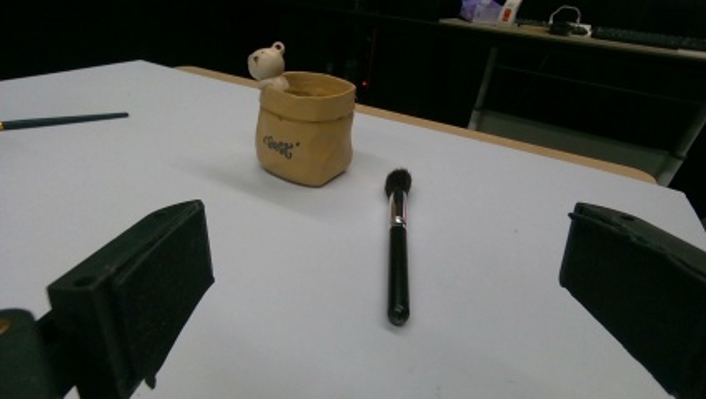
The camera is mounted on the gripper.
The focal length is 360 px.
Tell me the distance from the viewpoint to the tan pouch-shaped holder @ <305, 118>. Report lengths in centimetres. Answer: 27.1 cm.
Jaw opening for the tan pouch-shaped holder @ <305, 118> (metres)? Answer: 0.077 m.
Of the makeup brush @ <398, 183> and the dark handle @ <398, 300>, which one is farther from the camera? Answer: The makeup brush.
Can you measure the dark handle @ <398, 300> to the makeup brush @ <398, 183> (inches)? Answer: 4.7 in.
